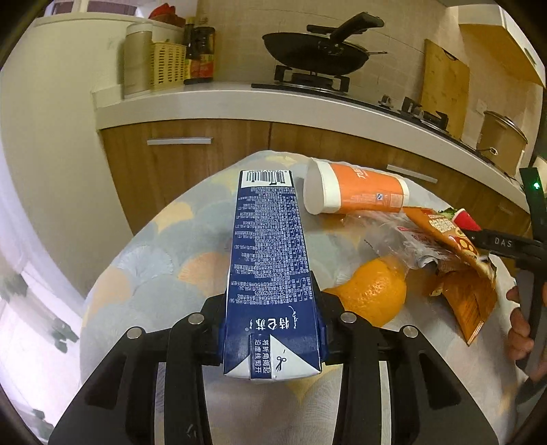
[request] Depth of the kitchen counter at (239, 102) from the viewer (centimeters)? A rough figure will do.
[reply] 30 cm from the camera.
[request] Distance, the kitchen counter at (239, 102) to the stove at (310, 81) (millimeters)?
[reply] 317 mm or so.
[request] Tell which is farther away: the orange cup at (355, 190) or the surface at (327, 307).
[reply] Probably the orange cup at (355, 190).
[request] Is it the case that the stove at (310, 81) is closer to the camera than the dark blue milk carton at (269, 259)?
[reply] No.
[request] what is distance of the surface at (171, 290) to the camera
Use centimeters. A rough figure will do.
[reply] 14 cm, roughly.
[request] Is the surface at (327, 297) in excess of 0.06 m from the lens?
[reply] Yes.
